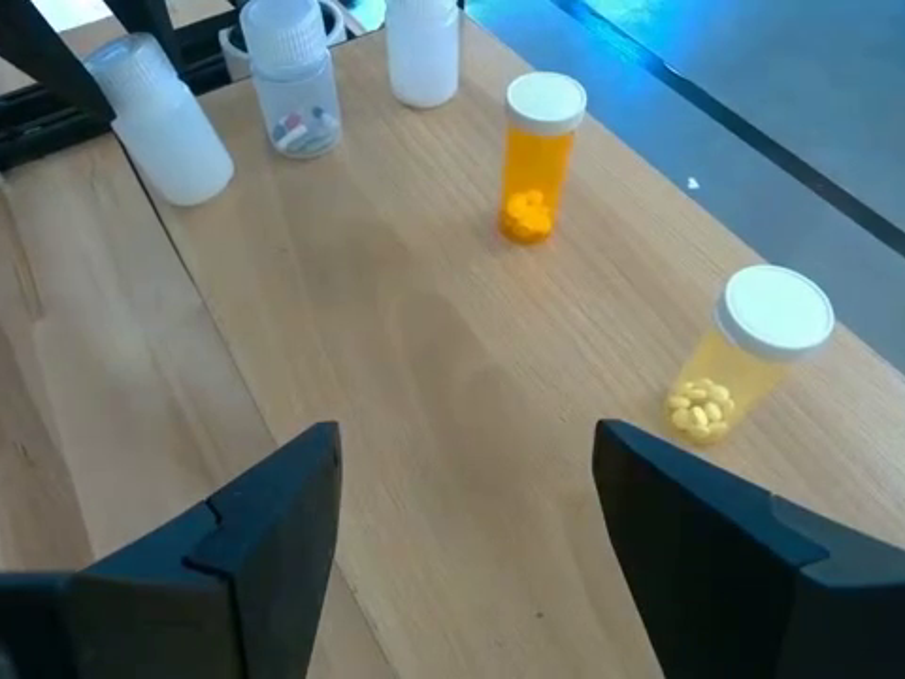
The white bottle at 163,125, left or right of the fingertips, and how much? Tell me briefly.
My estimate is 112 millimeters left.
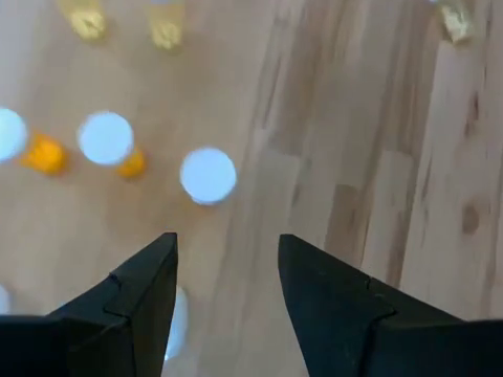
The white cap at 206,169, left or right of the fingertips, and how much? Tell me briefly.
My estimate is 9 millimeters left.
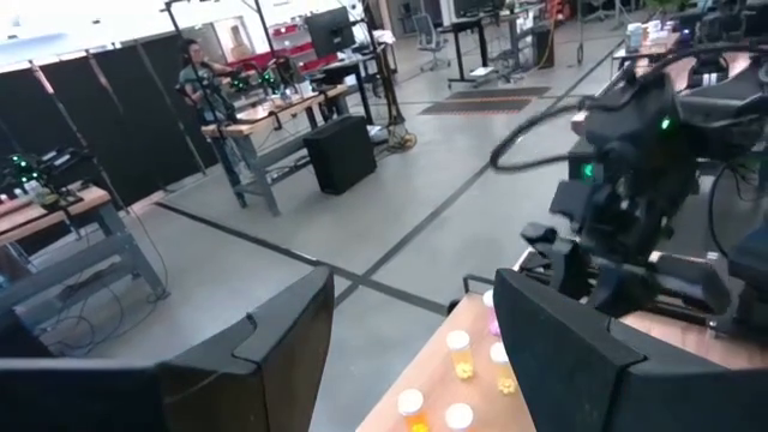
The white cap at 460,414, left or right of the fingertips, and how much? Tell me briefly.
My estimate is 73 millimeters right.
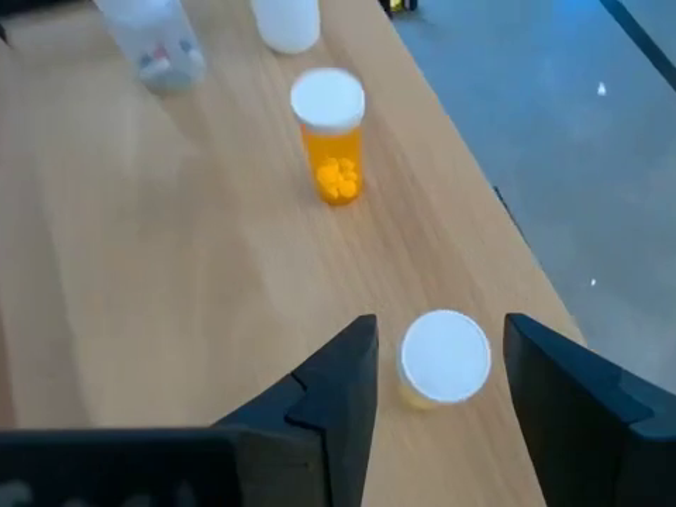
The white bottle at 280,28, left or right of the fingertips, and how much? Tell me briefly.
My estimate is 75 millimeters left.
